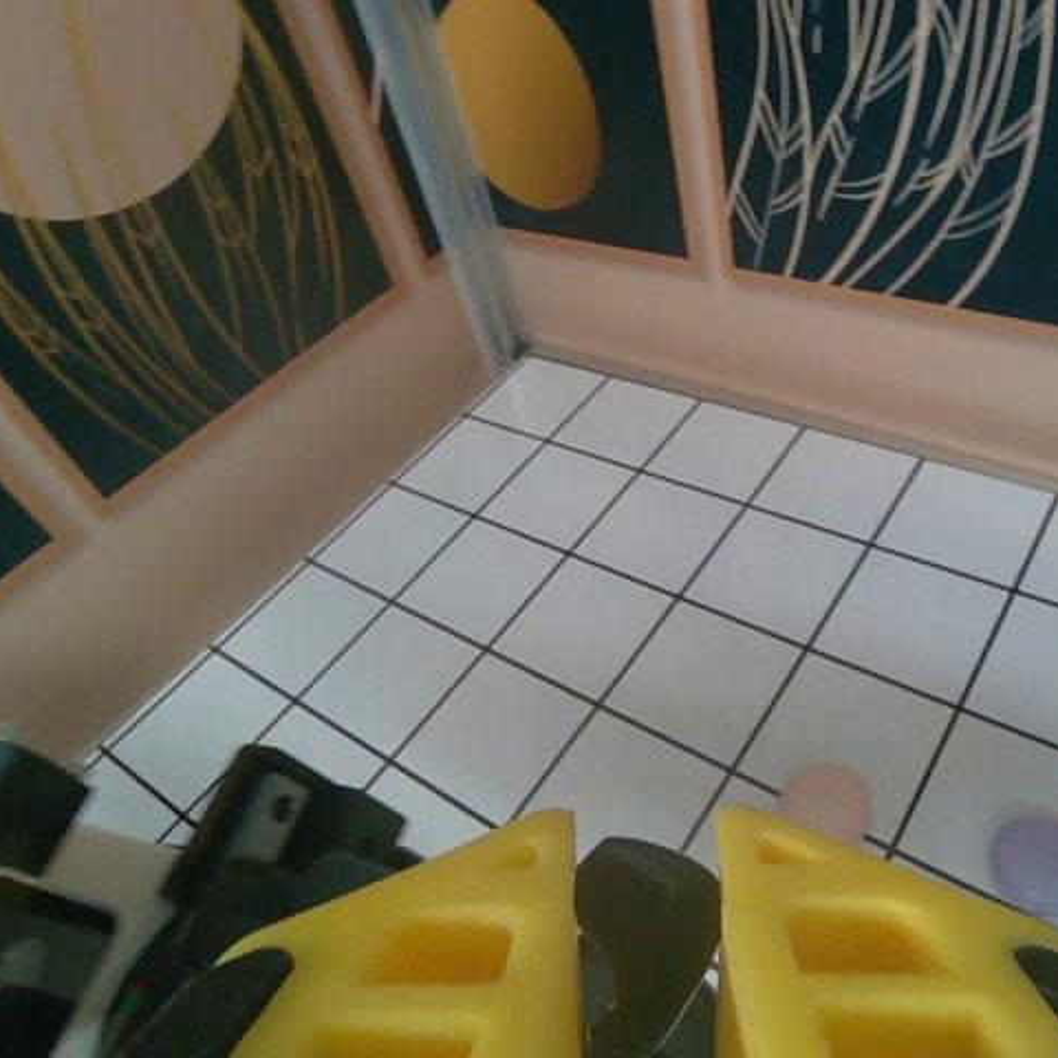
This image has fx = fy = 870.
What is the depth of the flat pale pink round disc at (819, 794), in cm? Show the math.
Physical span ≈ 4.7 cm
Edge pixels: (787, 781), (869, 814)
Apparent span = √((869 - 787)² + (814 - 781)²) = 88 px
Depth = focal length × physical span / apparent span = 870 × 4.7 / 88 = 46.5 cm
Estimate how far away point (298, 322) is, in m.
0.727
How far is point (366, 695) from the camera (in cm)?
61.0
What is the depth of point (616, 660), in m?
0.592
